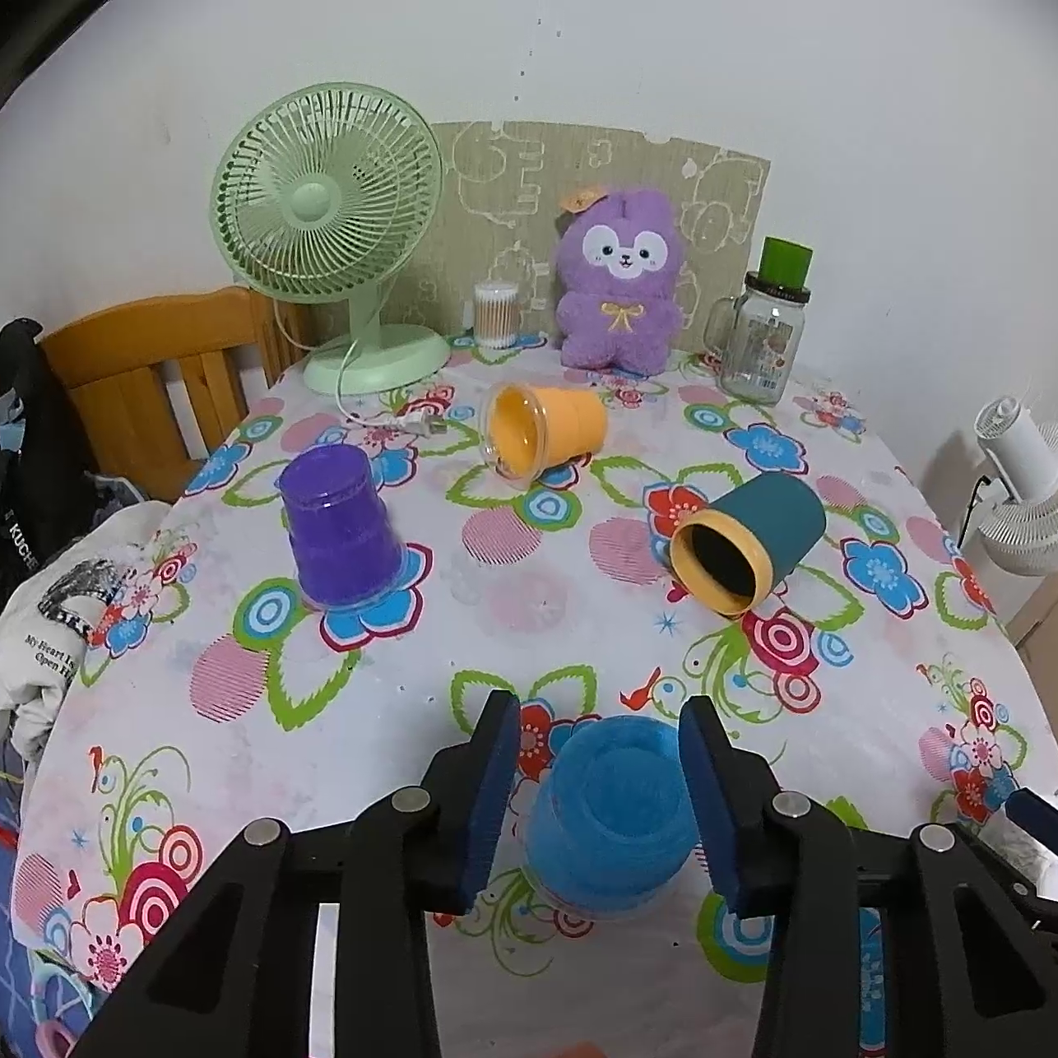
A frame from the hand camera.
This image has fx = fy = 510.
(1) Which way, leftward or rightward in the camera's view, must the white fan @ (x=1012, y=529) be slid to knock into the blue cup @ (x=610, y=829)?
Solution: Leftward.
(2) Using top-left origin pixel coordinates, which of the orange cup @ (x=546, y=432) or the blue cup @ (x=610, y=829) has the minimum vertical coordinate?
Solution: The orange cup.
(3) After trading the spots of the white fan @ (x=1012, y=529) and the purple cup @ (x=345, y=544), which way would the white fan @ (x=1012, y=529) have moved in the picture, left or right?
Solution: Left.
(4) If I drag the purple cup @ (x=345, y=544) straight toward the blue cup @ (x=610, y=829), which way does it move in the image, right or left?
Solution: Right.
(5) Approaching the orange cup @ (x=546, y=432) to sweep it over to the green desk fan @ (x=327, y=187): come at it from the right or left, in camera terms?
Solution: Right.
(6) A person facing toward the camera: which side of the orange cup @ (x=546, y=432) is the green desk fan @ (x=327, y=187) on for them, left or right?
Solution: Right.
